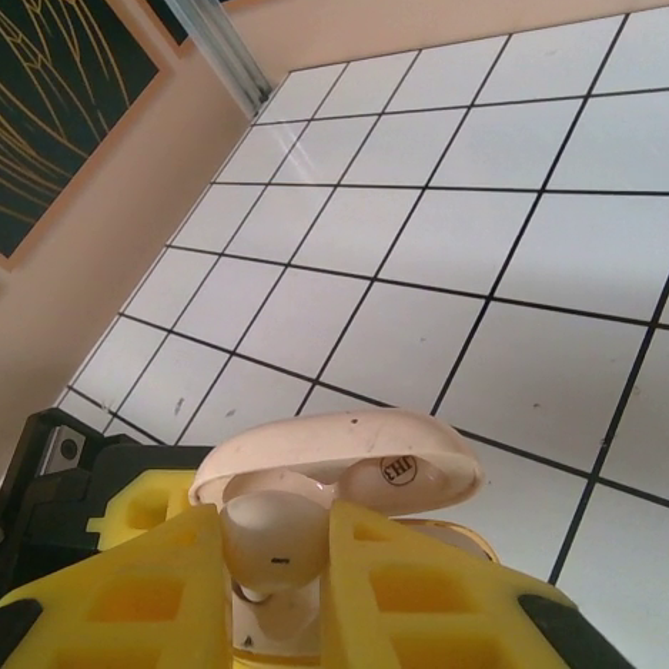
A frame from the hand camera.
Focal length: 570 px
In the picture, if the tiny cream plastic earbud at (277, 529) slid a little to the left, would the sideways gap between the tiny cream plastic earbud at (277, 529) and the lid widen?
yes
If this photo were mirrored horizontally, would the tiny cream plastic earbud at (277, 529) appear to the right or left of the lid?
right
